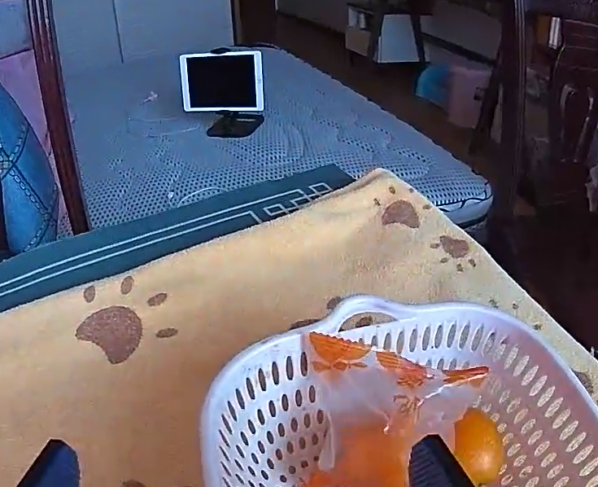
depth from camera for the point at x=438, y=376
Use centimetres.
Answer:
20.9 centimetres
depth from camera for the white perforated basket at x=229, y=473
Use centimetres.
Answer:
17.4 centimetres
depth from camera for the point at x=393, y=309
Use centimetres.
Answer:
23.2 centimetres
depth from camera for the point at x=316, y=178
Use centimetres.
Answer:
48.9 centimetres
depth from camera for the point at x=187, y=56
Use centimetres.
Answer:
131.6 centimetres
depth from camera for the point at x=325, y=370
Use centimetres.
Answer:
22.1 centimetres
